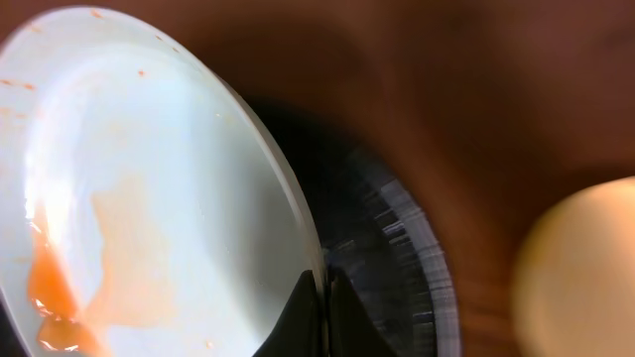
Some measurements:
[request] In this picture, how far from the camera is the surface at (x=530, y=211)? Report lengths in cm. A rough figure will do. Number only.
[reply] 26
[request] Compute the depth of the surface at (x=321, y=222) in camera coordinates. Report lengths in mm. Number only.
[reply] 245
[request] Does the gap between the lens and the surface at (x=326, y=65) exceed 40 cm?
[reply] No.
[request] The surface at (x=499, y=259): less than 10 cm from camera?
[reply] No.
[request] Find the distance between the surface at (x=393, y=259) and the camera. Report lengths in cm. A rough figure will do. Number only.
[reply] 25
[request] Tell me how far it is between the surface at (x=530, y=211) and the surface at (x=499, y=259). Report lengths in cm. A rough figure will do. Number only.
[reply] 5
